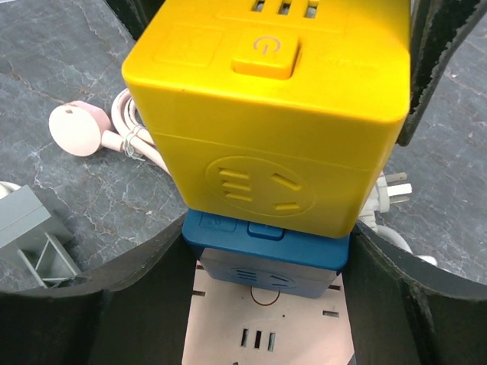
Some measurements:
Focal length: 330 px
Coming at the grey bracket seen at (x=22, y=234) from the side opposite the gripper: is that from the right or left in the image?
Left.
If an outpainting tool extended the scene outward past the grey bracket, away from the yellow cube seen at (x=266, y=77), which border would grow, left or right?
Left.
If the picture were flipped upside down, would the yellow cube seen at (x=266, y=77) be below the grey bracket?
Yes.
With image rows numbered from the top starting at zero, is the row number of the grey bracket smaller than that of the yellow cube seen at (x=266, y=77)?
No.
